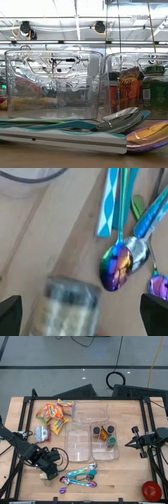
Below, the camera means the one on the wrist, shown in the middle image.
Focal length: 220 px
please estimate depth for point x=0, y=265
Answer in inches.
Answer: It's about 8.6 in away.
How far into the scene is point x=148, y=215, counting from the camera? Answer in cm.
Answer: Estimated at 26.2 cm.
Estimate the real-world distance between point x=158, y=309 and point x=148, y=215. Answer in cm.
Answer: I'd say 18.6 cm.
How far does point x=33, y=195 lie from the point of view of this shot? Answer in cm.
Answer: About 22.7 cm.
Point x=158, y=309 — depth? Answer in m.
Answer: I'd say 0.092 m.
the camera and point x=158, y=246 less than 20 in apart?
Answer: Yes.
